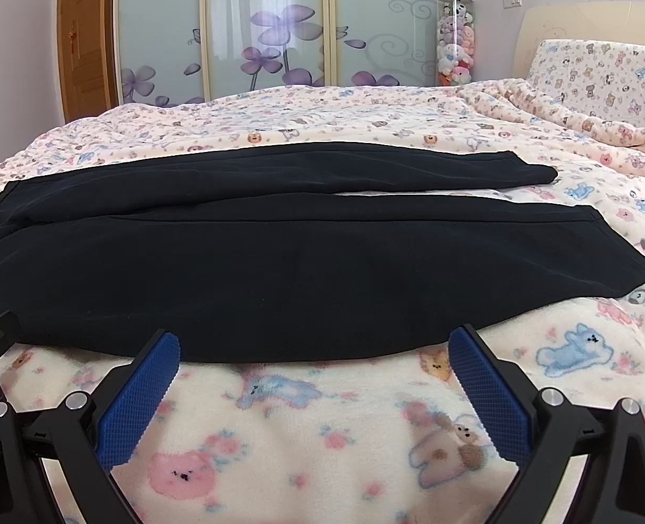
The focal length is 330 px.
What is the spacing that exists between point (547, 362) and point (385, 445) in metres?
0.10

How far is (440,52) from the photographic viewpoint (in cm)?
163.7

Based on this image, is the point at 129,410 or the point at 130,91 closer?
the point at 129,410

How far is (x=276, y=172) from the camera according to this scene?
0.35 m

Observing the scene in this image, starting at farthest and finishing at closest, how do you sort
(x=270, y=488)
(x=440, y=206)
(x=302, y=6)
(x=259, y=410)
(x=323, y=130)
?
(x=302, y=6)
(x=323, y=130)
(x=440, y=206)
(x=259, y=410)
(x=270, y=488)

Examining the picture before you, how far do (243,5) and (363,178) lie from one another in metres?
2.07

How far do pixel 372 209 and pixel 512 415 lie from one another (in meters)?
0.23

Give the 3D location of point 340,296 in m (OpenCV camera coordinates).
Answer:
(0.011, 0.021, 0.194)

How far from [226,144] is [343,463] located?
20.64 inches

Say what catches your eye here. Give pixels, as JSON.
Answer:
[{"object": "pillow", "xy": [606, 73]}]

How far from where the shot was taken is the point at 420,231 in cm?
24.7

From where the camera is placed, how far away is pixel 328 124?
624 millimetres

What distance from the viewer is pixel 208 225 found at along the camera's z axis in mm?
264

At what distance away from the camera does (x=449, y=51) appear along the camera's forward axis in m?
1.58

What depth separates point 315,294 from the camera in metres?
0.20

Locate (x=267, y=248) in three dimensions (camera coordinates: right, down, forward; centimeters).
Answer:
(-4.0, -1.0, 23.6)

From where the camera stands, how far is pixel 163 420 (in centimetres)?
11.6

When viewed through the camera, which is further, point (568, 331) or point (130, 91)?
point (130, 91)
